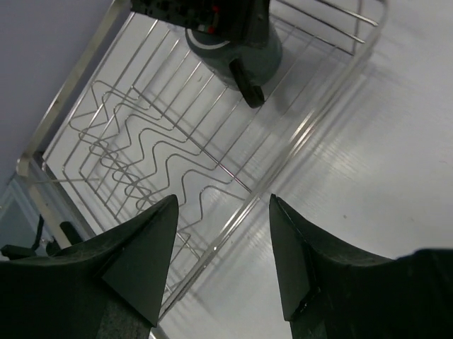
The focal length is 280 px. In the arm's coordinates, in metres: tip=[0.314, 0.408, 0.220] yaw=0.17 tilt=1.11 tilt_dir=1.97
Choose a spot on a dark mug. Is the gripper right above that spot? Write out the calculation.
Dark mug: pixel (244, 67)
Spot straight below the gripper: (301, 212)
Gap right in the picture ≈ -0.031 m
Gap up in the picture ≈ 0.144 m
Picture right, in the arm's axes = (cos(yaw), sin(yaw)) = (cos(0.17), sin(0.17)) = (0.986, 0.169)
Picture up, in the arm's axes = (-sin(yaw), cos(yaw)) = (-0.169, 0.986)
Move = gap right · picture right + gap up · picture up = -0.031 · (0.986, 0.169) + 0.144 · (-0.169, 0.986) = (-0.055, 0.137) m
New position = tip + move = (0.314, 0.408) + (-0.055, 0.137) = (0.259, 0.545) m
Distance to move = √((-0.055)² + 0.137²) = 0.148 m
Lined up (within 0.02 m)? 0.148 ≥ 0.02, so no
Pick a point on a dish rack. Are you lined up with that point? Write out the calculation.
Dish rack: pixel (154, 128)
Spot straight below the gripper: (301, 212)
Gap right in the picture ≈ -0.223 m
Gap up in the picture ≈ 0.134 m
Picture right, in the arm's axes = (cos(yaw), sin(yaw)) = (cos(0.17), sin(0.17)) = (0.986, 0.169)
Picture up, in the arm's axes = (-sin(yaw), cos(yaw)) = (-0.169, 0.986)
Move = gap right · picture right + gap up · picture up = -0.223 · (0.986, 0.169) + 0.134 · (-0.169, 0.986) = (-0.243, 0.094) m
New position = tip + move = (0.314, 0.408) + (-0.243, 0.094) = (0.071, 0.502) m
Distance to move = √((-0.243)² + 0.094²) = 0.261 m
Lined up (within 0.02 m)? 0.261 ≥ 0.02, so no
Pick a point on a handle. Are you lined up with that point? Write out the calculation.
Handle: pixel (252, 93)
Spot straight below the gripper: (301, 212)
Gap right in the picture ≈ -0.026 m
Gap up in the picture ≈ 0.118 m
Picture right, in the arm's axes = (cos(yaw), sin(yaw)) = (cos(0.17), sin(0.17)) = (0.986, 0.169)
Picture up, in the arm's axes = (-sin(yaw), cos(yaw)) = (-0.169, 0.986)
Move = gap right · picture right + gap up · picture up = -0.026 · (0.986, 0.169) + 0.118 · (-0.169, 0.986) = (-0.046, 0.112) m
New position = tip + move = (0.314, 0.408) + (-0.046, 0.112) = (0.268, 0.520) m
Distance to move = √((-0.046)² + 0.112²) = 0.121 m
Lined up (within 0.02 m)? 0.121 ≥ 0.02, so no
